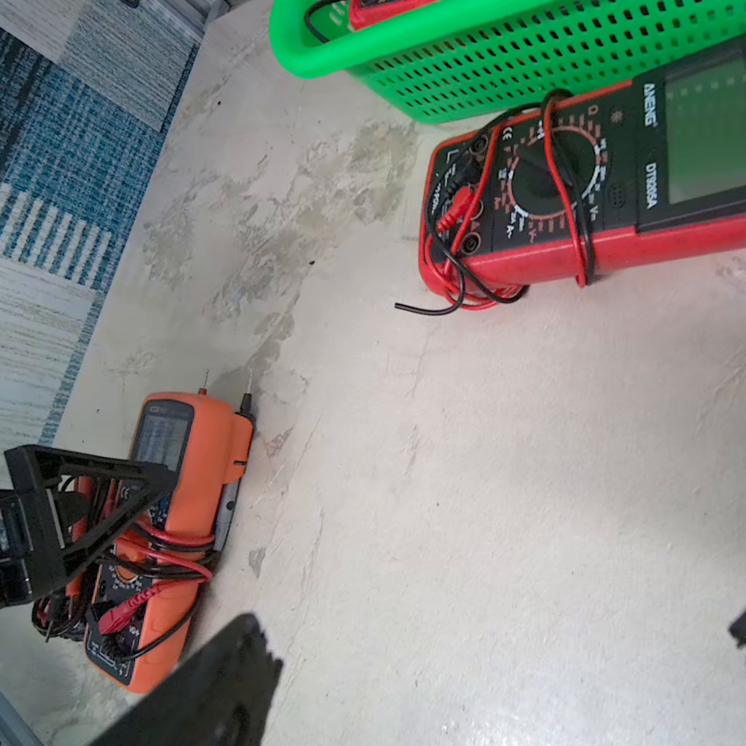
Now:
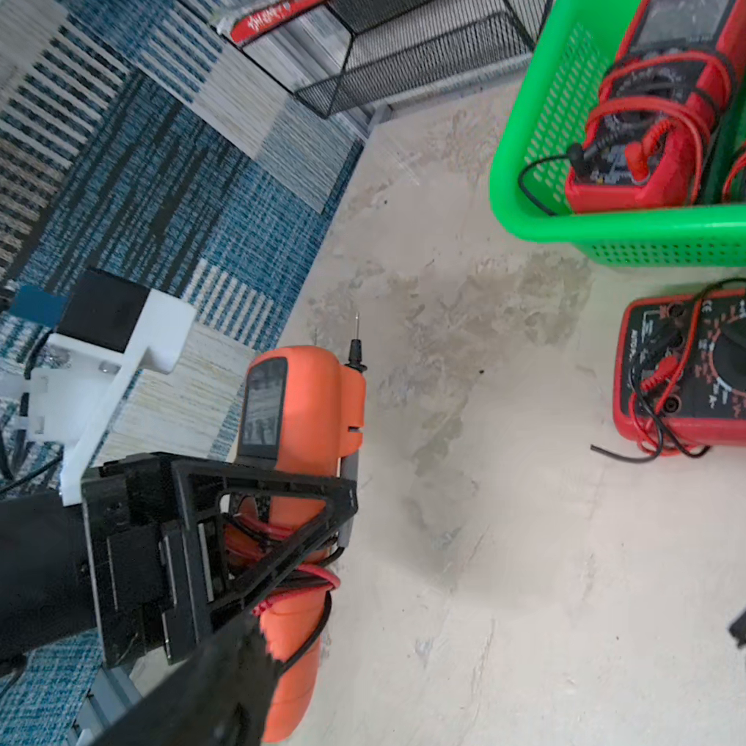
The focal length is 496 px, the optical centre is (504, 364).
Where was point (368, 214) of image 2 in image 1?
[203, 120]
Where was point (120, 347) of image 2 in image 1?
moved
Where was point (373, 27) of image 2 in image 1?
out of view
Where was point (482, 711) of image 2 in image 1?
[312, 608]
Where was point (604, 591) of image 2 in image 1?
[425, 461]
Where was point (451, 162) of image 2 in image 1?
hidden
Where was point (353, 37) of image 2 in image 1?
out of view
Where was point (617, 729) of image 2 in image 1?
[436, 595]
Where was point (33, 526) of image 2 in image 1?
moved
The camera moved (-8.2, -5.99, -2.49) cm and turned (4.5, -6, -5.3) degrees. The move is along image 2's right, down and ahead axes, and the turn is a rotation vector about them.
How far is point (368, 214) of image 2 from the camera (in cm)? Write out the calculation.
Same point in image 1: (203, 120)
Lens distortion: small, but non-square pixels can throw off triangulation
Depth by eye ≈ 63.8 cm
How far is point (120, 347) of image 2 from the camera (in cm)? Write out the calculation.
Same point in image 1: it moved, so can't triangulate
Depth by eye ≈ 20.1 cm
